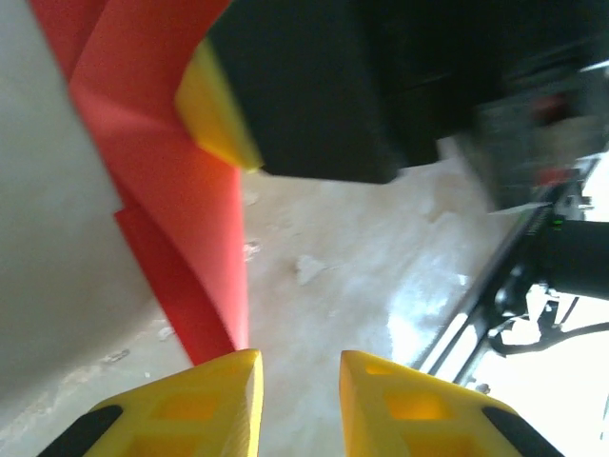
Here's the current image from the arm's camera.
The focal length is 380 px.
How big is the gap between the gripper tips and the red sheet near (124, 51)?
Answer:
roughly 0.103m
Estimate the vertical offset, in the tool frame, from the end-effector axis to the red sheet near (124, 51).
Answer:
0.072m up
